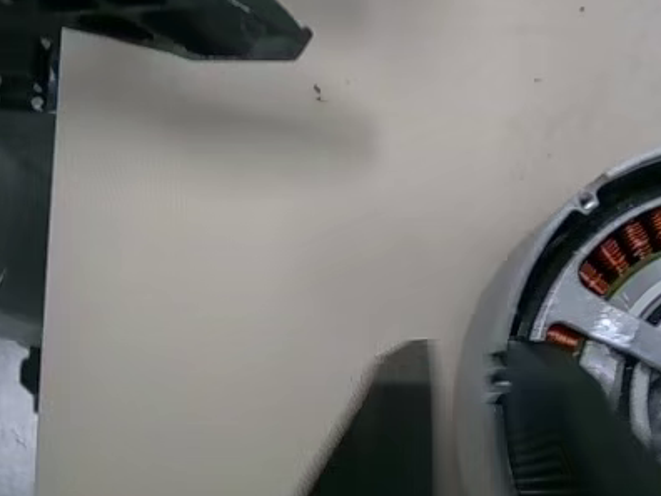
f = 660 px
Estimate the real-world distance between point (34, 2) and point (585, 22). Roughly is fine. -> around 4 in
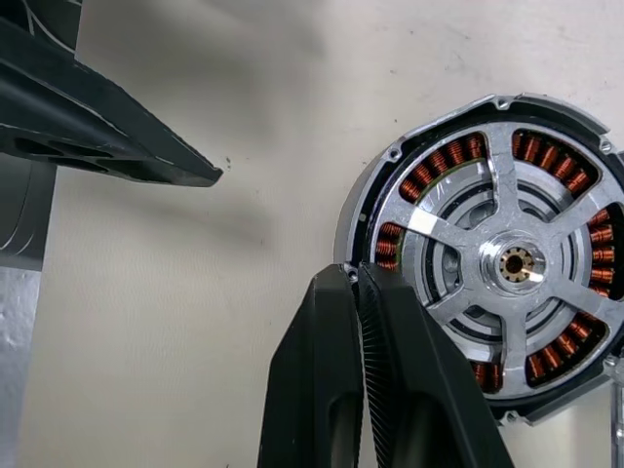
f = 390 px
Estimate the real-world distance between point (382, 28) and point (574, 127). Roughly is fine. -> around 3 in
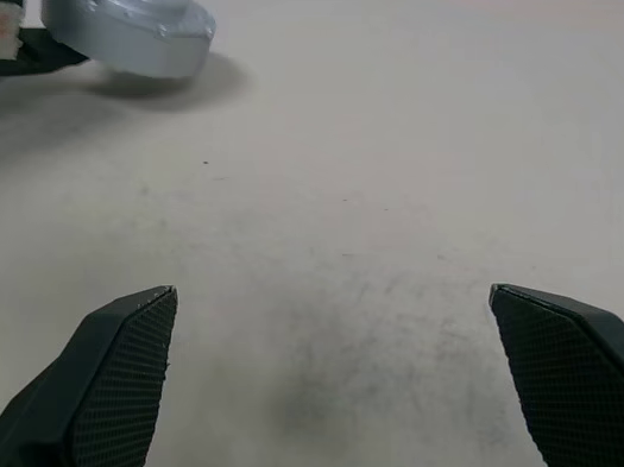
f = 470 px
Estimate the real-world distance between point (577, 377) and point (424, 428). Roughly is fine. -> around 3 in
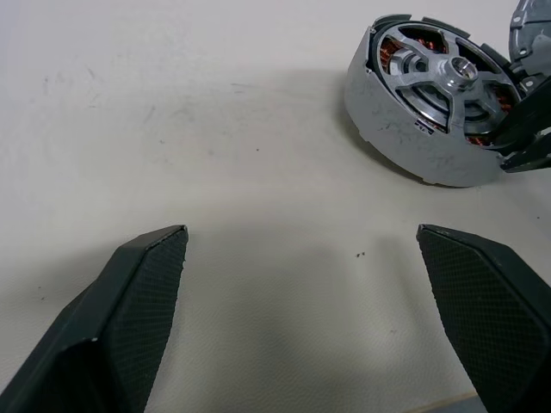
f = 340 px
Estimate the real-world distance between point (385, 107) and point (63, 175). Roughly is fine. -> around 5 in
